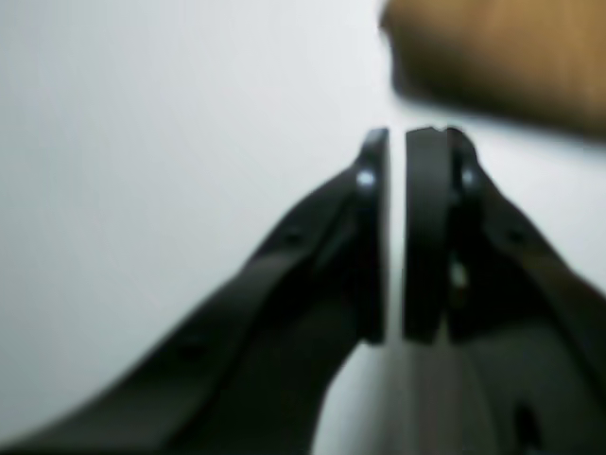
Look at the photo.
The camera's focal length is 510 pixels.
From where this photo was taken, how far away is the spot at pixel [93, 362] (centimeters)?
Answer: I'd say 16.6 cm.
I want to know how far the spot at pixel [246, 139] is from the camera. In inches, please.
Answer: Roughly 6.3 in.
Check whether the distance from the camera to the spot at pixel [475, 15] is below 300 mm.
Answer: Yes.
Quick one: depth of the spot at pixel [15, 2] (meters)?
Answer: The spot at pixel [15, 2] sits about 0.226 m away.
